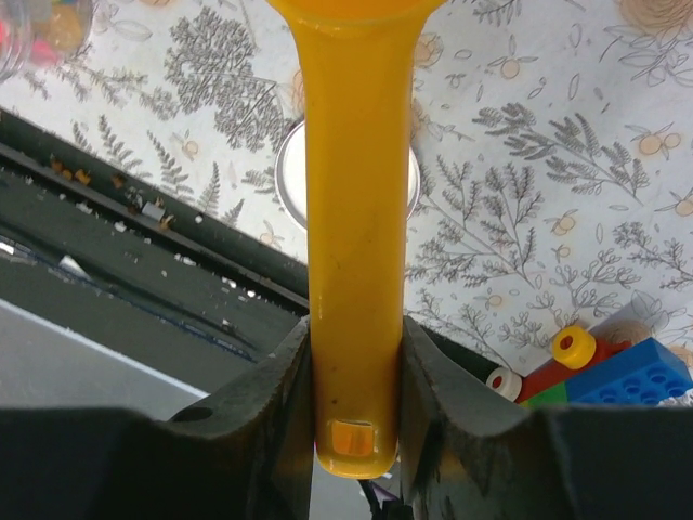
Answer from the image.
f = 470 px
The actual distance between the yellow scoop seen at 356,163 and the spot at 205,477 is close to 66 millimeters.
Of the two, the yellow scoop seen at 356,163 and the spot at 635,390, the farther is the spot at 635,390.
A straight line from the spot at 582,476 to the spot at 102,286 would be 378 millimeters long.
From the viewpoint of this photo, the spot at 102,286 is 353 millimeters away.
